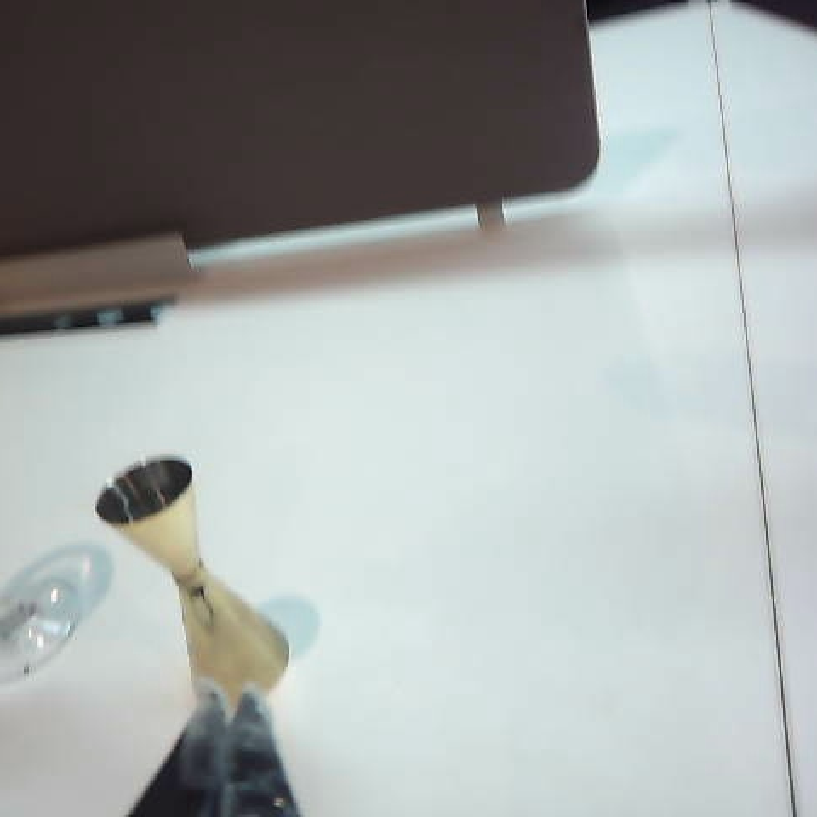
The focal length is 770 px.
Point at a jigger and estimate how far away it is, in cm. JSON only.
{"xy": [237, 651], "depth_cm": 36.8}
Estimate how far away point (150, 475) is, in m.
0.34
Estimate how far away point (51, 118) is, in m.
0.81
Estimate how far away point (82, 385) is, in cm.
71.8
